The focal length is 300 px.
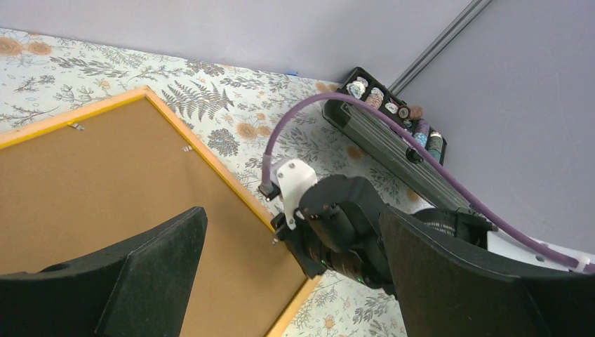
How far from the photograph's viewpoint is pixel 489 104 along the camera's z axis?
2.480 feet

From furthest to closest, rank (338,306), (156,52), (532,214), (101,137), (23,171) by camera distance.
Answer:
(532,214) > (156,52) > (338,306) > (101,137) > (23,171)

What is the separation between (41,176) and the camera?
0.387 m

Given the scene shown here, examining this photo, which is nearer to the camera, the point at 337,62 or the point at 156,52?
the point at 156,52

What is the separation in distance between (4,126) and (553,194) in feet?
3.273

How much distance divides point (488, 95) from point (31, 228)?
931mm

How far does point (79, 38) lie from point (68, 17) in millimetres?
38

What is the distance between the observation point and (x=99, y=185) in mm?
414

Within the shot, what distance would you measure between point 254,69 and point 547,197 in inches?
28.66

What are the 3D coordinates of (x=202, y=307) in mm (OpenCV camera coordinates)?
(-127, 178, 394)

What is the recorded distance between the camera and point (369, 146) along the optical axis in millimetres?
509

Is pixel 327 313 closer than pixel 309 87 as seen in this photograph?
Yes

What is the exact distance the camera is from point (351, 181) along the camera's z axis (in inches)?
10.64

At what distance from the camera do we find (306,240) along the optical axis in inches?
14.47

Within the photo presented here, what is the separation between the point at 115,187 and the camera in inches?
16.67

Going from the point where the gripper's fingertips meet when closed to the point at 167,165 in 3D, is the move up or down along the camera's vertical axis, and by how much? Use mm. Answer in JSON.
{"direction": "up", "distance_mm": 29}

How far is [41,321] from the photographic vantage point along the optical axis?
0.055 metres

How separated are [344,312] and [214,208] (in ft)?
0.887

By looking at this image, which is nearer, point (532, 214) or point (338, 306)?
point (338, 306)

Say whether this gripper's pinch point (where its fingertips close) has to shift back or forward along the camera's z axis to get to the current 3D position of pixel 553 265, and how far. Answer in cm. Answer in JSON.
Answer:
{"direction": "forward", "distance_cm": 8.6}

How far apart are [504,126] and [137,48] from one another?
837 mm

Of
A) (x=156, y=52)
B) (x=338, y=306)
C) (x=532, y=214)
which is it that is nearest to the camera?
(x=338, y=306)

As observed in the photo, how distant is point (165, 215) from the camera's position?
436 millimetres

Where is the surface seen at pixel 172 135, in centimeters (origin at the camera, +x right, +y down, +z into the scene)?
(-21.3, -6.1, 50.7)

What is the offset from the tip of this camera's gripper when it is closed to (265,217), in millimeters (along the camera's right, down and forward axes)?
(-53, 57, 354)

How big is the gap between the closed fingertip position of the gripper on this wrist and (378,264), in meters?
0.172

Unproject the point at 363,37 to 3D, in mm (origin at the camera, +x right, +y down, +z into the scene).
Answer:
(156, -327, 733)
